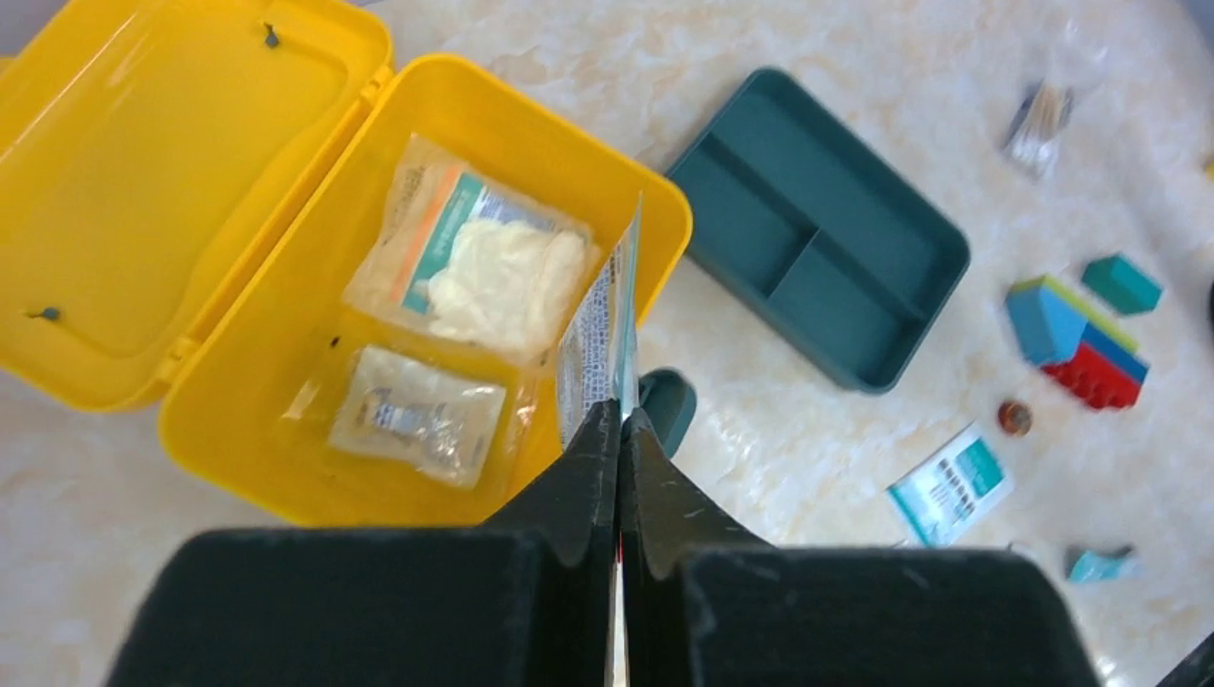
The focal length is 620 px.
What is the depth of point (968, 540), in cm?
45.4
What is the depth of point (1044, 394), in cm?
49.0
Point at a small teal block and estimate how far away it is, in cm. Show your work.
Location: (1118, 282)
Opposite edges: (1094, 262), (1151, 310)
Size in the image = sqrt((1151 - 1094)^2 + (310 - 262)^2) = 75 px
True size ≈ 5.8 cm
Depth = focal length * true size / size in the image = 620 * 5.8 / 75 = 47.9 cm
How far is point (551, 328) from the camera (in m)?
0.350
